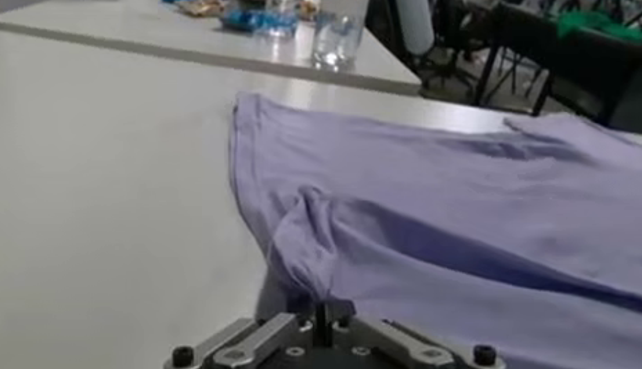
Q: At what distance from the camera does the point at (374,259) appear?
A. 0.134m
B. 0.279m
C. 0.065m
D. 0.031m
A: B
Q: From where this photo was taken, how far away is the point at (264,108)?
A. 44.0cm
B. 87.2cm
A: A
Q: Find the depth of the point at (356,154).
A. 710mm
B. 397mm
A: B
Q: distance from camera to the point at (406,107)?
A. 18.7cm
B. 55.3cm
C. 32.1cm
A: B
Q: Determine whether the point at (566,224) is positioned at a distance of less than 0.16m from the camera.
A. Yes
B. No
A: B
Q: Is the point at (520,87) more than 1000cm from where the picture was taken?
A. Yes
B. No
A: B
